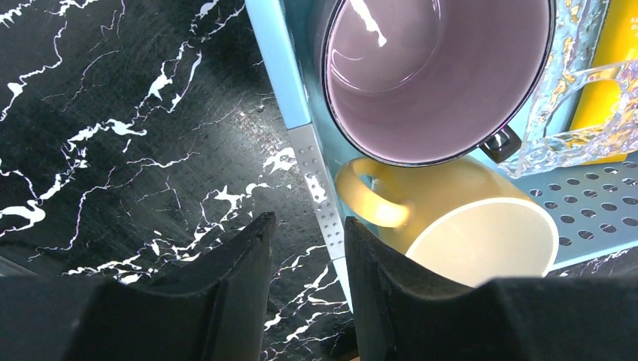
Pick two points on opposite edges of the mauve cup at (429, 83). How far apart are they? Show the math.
Physical size ≈ 8.5 cm
Endpoints: (322, 83), (536, 83)
Apparent size = 536 - 322 = 214 px
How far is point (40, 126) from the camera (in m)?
0.199
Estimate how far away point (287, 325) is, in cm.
33.2
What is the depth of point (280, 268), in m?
0.287
